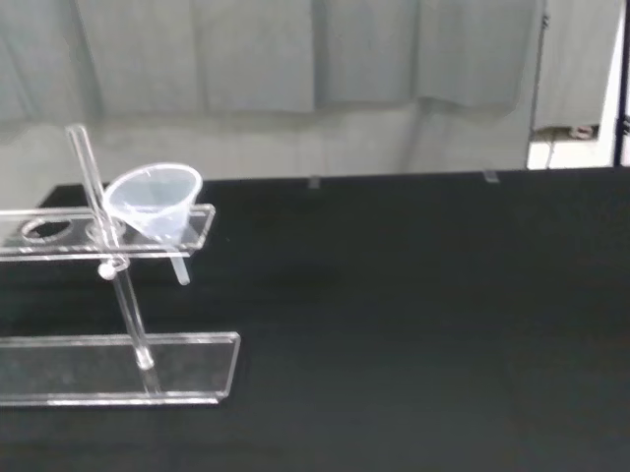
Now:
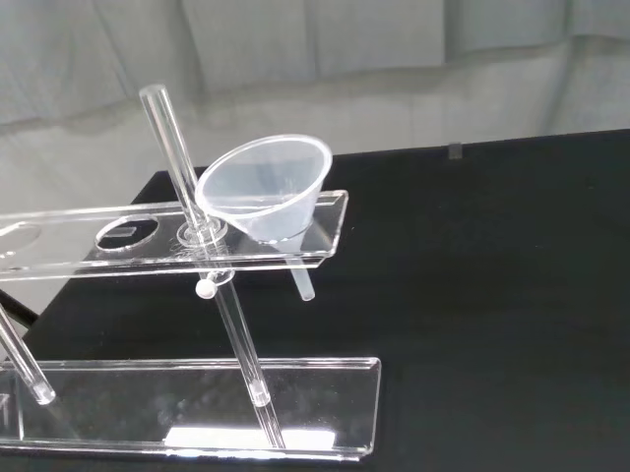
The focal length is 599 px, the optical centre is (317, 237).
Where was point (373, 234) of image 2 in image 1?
[244, 244]
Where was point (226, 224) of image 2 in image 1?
[124, 224]
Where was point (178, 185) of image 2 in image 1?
[89, 195]
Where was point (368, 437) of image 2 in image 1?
[225, 386]
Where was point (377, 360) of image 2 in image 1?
[237, 335]
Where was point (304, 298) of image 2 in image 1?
[182, 283]
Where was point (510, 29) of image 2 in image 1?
[368, 86]
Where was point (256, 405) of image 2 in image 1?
[141, 367]
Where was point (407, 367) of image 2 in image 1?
[259, 339]
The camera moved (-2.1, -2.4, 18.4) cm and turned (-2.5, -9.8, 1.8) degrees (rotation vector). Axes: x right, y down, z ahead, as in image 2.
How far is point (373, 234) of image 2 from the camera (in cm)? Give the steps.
In image 1: (244, 244)
Lens distortion: small
Without the rotation = (244, 244) rotated by (2.5, 9.8, -1.8) degrees = (347, 219)
Shift in x = 347 − 373 = -26 px
Pixels from centre = 347 − 317 = 30 px
Depth = (focal length × move right − pixels from centre × move ahead) / shift = (599 × (-2.1) − 30 × 18.4) / (-26) = (-1257.9 − 552) / (-26) = -1809.9 / (-26) = 69.6 cm
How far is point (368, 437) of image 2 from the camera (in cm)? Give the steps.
In image 1: (225, 386)
Lens distortion: small
Without the rotation = (225, 386) rotated by (2.5, 9.8, -1.8) degrees = (333, 358)
Shift in y = 358 − 437 = -79 px
Pixels from centre = 358 − 237 = 121 px
Depth = (focal length × move down − pixels from centre × move ahead) / shift = (599 × (-2.4) − 121 × 18.4) / (-79) = (-1437.6 − 2226.4) / (-79) = -3664 / (-79) = 46.4 cm
